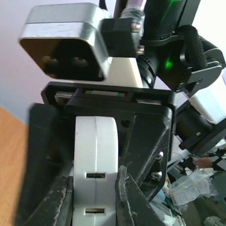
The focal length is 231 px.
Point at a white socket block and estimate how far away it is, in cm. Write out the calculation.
Position in the image: (95, 148)
Edge pixels: (73, 182), (114, 182)
Apparent size = 114 - 73 = 41 px
Physical size: about 1.5 cm
Depth = focal length * physical size / apparent size = 231 * 1.5 / 41 = 8.5 cm
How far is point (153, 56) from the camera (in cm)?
22.1
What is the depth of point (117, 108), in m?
0.148
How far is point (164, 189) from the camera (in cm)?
101.4
